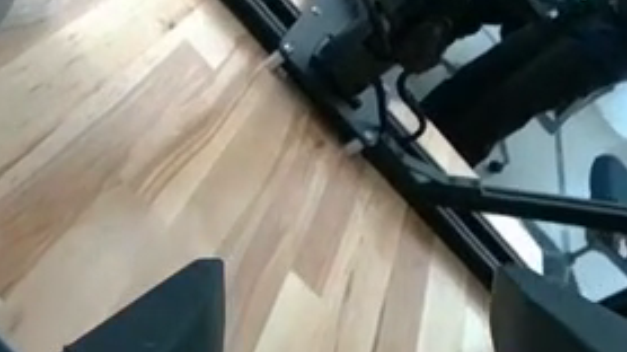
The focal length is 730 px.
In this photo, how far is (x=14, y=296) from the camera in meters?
0.349

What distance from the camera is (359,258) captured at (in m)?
0.599

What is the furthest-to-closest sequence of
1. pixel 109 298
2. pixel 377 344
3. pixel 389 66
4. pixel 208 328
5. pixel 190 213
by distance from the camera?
pixel 389 66 > pixel 377 344 > pixel 190 213 > pixel 109 298 > pixel 208 328

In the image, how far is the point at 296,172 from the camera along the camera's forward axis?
0.597 m

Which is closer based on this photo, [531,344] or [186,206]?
[531,344]

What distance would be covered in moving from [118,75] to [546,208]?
40.9 centimetres

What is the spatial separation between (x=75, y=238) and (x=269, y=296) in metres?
0.145

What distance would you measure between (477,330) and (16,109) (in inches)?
18.06

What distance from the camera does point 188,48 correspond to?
57.8cm

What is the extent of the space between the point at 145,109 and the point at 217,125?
0.222 ft

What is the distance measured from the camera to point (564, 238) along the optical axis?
3.318 metres

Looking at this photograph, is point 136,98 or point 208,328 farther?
point 136,98

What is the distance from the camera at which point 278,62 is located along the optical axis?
662 mm

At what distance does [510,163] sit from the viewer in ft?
10.451

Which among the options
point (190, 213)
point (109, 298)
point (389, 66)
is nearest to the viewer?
point (109, 298)

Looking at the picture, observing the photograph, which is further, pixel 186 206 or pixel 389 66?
pixel 389 66

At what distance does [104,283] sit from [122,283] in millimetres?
12

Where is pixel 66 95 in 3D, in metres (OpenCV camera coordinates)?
(-0.152, -0.049, 0.447)

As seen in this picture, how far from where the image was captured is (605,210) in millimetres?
673

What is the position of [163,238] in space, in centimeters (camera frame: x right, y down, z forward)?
(-9.2, 3.8, 44.5)

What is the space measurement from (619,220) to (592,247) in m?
2.703

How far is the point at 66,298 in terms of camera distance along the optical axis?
0.369m

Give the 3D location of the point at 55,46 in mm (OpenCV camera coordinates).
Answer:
(-165, -83, 464)
